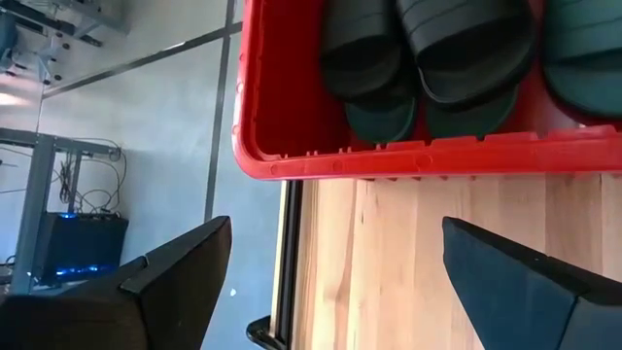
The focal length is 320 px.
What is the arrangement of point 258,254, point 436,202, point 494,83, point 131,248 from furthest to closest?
1. point 131,248
2. point 258,254
3. point 436,202
4. point 494,83

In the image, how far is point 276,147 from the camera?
34.6cm

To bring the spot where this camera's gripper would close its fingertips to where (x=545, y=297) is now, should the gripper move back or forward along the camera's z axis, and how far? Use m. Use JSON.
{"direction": "back", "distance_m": 0.044}

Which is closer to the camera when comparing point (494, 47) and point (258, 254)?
point (494, 47)

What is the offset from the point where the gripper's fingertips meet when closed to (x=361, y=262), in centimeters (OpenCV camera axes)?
(5.7, 9.8, 32.8)

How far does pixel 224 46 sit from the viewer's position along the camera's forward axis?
204.6 cm

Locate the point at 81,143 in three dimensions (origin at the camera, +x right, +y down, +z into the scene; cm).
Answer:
(-184.9, -27.4, 248.6)

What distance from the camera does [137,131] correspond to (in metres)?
2.57

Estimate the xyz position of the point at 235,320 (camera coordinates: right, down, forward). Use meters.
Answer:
(-0.421, 0.776, 1.706)

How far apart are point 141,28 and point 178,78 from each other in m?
0.88

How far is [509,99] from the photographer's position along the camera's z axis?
32.7 cm

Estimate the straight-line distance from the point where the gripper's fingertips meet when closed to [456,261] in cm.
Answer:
3.7

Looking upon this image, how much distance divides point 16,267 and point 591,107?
3025 millimetres

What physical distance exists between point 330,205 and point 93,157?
306.1 centimetres

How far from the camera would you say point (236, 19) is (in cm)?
200.3

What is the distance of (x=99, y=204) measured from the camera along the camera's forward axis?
8.909ft

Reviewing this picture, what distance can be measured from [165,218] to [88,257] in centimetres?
70.7

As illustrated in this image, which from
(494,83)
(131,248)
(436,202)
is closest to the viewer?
(494,83)

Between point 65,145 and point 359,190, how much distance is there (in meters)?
2.79

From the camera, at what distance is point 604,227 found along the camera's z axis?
30.3cm

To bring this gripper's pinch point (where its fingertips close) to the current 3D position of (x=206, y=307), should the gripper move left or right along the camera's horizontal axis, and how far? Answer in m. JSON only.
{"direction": "left", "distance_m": 0.040}

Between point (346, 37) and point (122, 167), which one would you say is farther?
point (122, 167)

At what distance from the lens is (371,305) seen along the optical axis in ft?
1.39

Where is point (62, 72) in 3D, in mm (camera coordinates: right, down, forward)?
(-2961, -1245, 3682)

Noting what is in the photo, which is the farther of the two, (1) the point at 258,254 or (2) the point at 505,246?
(1) the point at 258,254

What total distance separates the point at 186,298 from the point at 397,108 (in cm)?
37.8

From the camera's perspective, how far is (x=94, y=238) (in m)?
2.31
